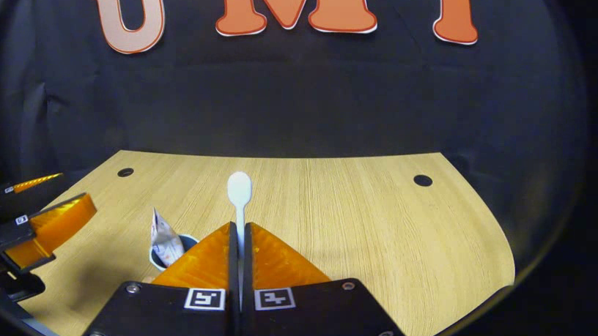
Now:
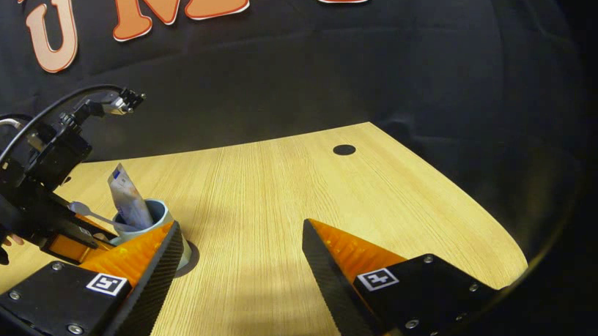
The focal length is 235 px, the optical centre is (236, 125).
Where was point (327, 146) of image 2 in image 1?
[407, 174]
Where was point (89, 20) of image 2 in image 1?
[182, 3]
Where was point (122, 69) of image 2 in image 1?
[217, 66]
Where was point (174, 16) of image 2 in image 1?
[295, 21]
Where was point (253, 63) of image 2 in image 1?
[364, 85]
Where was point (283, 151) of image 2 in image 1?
[373, 174]
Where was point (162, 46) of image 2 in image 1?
[271, 50]
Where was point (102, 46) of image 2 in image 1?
[197, 36]
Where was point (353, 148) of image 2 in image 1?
[430, 180]
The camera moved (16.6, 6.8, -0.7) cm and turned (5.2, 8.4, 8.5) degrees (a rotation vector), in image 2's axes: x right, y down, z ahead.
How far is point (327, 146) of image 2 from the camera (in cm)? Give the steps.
Same point in image 1: (407, 174)
Lens distortion: too large to triangulate
Depth ≈ 49.1 cm
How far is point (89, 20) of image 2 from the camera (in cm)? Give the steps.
Same point in image 1: (182, 3)
Lens distortion: too large to triangulate
Depth ≈ 50.1 cm
